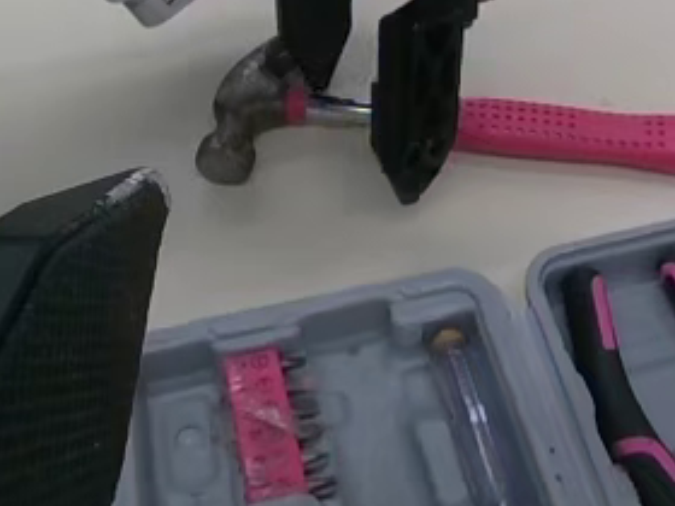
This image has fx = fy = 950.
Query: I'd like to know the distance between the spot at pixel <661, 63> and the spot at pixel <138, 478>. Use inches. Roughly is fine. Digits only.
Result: 10
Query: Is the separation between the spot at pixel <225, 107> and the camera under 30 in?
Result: yes
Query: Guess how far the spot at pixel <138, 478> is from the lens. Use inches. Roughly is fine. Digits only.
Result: 11
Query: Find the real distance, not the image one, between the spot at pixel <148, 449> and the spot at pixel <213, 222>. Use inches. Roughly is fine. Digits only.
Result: 3
